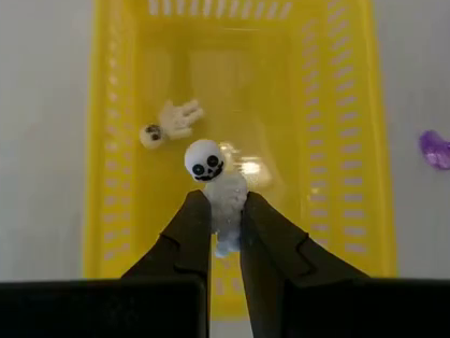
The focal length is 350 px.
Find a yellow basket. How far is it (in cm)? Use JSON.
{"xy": [234, 29], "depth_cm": 19.1}
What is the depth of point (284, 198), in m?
0.179
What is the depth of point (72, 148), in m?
0.180
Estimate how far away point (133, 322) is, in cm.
3.6
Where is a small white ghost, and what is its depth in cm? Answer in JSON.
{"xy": [225, 191], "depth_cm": 9.9}
